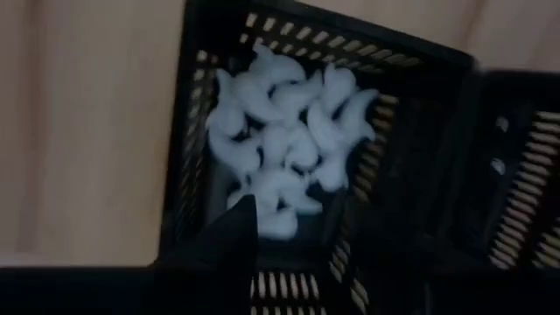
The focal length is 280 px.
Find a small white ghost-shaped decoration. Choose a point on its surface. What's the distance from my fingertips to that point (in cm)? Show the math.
Where the fingertips would meet: pixel (308, 209), depth ≈ 11.0 cm
Small white ghost-shaped decoration: pixel (339, 87), depth ≈ 14.6 cm
Forward = object depth - fingertip depth = 14.6 - 11.0 = 3.6 cm
Right of the fingertips ≈ 1.9 cm
Down from the fingertips ≈ -5.7 cm
Total distance = sqrt(forward^2 + right^2 + down^2) = sqrt(3.6^2 + 1.9^2 + (-5.7)^2) = 7.0 cm
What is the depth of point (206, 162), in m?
0.15
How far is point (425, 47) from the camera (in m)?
0.11
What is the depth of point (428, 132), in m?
0.13
